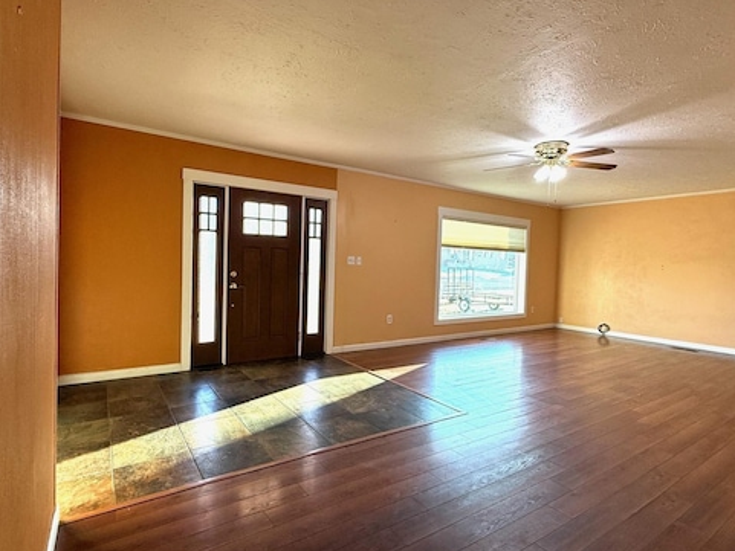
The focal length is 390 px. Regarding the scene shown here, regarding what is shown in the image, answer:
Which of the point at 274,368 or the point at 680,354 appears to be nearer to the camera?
the point at 274,368

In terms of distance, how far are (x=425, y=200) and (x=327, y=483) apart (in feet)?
14.8

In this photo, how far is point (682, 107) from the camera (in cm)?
291

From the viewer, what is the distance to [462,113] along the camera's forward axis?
3.18 metres

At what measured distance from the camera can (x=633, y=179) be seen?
17.0 ft

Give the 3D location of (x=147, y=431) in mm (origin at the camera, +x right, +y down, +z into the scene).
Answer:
(-1541, 1087, 2650)

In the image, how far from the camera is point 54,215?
1.64 m

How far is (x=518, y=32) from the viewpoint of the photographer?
2.08 m

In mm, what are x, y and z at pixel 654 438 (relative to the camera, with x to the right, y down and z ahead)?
(2059, 1178, 2854)

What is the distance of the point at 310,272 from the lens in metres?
4.92

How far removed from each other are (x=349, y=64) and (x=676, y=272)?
6.37 meters

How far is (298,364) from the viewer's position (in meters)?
4.51

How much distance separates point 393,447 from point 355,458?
29 cm

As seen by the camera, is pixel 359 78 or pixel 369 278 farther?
pixel 369 278

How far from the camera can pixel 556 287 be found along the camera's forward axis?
7895 mm

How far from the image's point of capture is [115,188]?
142 inches

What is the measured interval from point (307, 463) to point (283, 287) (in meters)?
2.63

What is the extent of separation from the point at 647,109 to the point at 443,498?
3.09 meters

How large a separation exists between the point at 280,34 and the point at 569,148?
9.97ft

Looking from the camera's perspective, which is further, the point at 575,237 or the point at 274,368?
the point at 575,237

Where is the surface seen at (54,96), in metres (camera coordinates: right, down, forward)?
(-1.28, -0.73, 1.54)

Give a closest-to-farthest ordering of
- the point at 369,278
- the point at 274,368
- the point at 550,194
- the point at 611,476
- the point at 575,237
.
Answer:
the point at 611,476
the point at 274,368
the point at 369,278
the point at 550,194
the point at 575,237

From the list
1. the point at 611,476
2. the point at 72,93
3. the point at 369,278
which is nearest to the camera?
the point at 611,476
